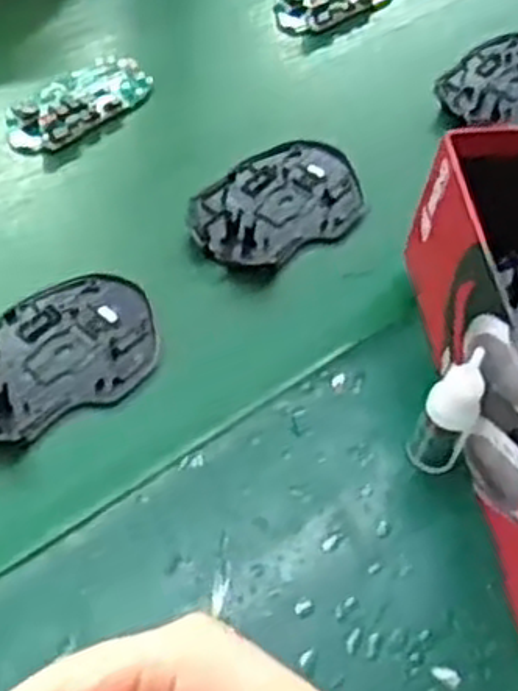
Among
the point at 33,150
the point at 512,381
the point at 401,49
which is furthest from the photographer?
the point at 401,49

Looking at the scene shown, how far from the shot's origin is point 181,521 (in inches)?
17.62

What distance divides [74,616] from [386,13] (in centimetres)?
47.2

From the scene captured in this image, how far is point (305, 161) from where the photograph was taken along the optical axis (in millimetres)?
600

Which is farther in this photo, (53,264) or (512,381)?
(53,264)

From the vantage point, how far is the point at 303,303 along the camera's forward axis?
0.541 metres

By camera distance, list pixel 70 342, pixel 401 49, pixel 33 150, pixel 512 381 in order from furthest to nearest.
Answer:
1. pixel 401 49
2. pixel 33 150
3. pixel 70 342
4. pixel 512 381

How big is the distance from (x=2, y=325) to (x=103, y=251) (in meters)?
0.071

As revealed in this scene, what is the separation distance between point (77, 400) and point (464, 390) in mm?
176

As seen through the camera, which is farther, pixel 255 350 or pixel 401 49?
pixel 401 49

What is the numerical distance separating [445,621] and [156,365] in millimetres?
173

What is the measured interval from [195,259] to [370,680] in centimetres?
23.0

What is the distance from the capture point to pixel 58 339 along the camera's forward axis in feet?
1.659

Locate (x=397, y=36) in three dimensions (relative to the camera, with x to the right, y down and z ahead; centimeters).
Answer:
(9.4, -21.0, 69.3)

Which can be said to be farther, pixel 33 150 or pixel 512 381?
pixel 33 150

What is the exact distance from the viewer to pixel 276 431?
0.482 m

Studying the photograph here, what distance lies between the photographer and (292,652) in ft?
1.391

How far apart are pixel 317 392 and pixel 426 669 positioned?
0.131m

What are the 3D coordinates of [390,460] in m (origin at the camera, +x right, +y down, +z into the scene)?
(0.059, 0.051, 0.479)

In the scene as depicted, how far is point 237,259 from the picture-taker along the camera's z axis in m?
0.549

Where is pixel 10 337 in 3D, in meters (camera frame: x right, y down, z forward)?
(-0.121, -0.004, 0.503)

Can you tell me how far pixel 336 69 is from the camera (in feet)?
2.183

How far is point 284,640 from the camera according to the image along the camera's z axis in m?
0.427
